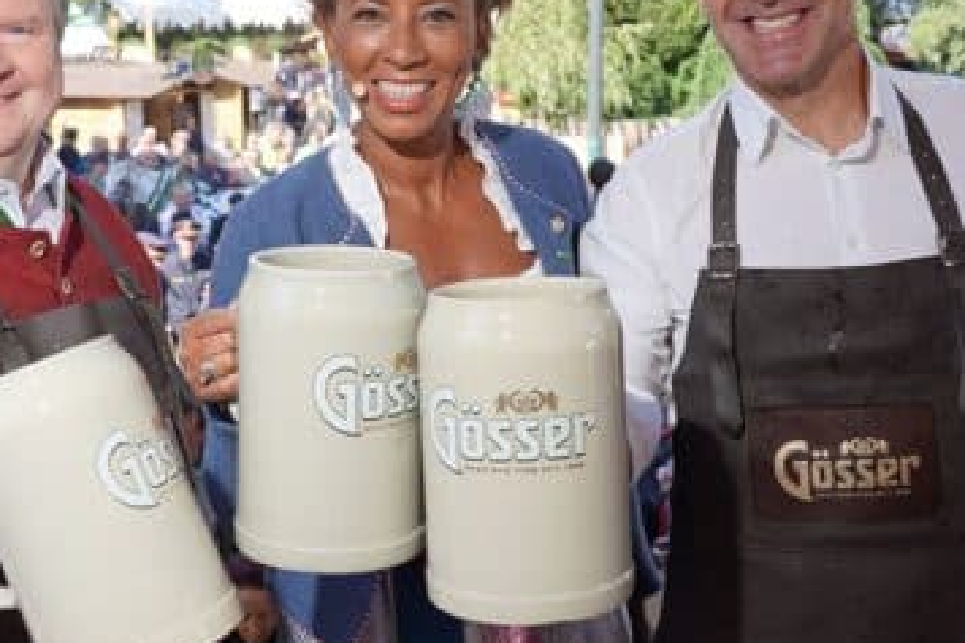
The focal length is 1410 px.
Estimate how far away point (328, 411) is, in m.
1.19
